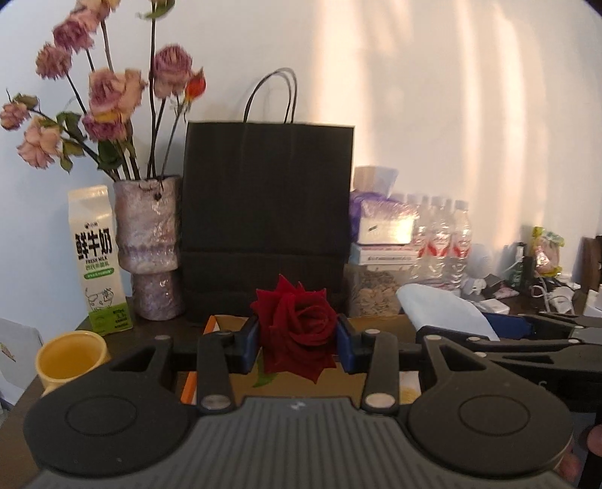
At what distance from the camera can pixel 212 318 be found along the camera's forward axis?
337 mm

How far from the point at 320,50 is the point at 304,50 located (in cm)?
3.0

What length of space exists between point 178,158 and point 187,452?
1.615ft

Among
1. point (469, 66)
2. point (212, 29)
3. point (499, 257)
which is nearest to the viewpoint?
point (212, 29)

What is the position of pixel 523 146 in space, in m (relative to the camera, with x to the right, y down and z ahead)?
(0.613, -0.285, 0.547)

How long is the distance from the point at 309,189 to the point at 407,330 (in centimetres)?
25.2

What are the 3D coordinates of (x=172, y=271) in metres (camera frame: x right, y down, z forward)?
(-0.211, 0.035, 0.436)

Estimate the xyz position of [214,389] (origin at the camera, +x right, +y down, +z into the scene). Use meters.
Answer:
(-0.022, 0.036, 0.064)

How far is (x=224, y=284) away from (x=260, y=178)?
174mm

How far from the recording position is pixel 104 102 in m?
0.242

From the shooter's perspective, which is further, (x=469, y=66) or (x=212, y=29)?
(x=469, y=66)

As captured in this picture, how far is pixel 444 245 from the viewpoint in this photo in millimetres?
531

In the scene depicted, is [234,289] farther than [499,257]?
No

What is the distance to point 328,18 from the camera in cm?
41.9

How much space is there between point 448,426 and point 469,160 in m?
0.661

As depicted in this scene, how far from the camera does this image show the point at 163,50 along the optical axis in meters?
0.257

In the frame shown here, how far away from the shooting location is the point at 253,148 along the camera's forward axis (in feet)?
1.271

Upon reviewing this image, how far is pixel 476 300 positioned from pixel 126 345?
0.704 metres

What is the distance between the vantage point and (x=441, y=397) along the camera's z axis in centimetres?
5.6

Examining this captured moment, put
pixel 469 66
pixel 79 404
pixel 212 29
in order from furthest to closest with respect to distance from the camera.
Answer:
pixel 469 66, pixel 212 29, pixel 79 404

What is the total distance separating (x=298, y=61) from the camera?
444 millimetres

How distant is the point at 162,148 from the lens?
44.0 cm
